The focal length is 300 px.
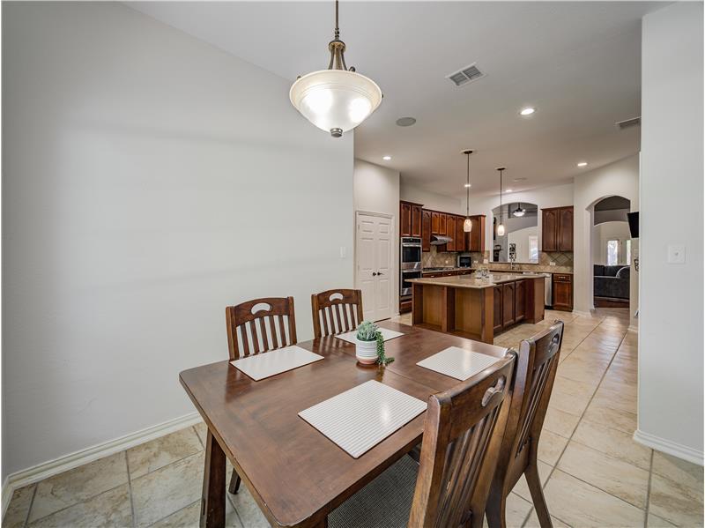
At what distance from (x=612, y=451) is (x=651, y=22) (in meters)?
2.79

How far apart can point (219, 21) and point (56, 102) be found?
114 centimetres

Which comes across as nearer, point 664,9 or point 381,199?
point 664,9

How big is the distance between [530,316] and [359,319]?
178 inches

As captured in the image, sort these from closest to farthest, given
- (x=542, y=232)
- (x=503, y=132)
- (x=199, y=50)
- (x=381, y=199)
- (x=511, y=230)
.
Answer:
(x=199, y=50), (x=503, y=132), (x=381, y=199), (x=542, y=232), (x=511, y=230)

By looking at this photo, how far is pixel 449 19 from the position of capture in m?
2.02

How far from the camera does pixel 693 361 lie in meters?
1.78

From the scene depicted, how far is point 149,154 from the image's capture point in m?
2.00

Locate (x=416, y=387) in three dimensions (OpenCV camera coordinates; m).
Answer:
(0.26, 0.49, 1.18)

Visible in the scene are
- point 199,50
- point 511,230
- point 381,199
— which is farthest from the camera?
point 511,230

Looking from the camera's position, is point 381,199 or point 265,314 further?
point 381,199

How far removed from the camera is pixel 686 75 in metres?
1.77

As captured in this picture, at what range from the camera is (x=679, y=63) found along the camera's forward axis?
1.80 metres

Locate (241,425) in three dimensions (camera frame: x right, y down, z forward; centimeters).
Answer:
(-36, 51, 94)

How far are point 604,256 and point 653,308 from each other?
9.62 m

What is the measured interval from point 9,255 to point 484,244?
27.5 ft

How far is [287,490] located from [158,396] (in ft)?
6.15

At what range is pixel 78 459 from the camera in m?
1.76

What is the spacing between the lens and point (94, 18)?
1.82 meters

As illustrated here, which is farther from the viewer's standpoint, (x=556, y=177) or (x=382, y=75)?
(x=556, y=177)

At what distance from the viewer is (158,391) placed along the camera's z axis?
2.06 meters

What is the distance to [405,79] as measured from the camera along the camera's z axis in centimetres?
273

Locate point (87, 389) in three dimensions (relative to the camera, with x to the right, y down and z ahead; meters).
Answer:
(-1.62, 0.77, 1.81)
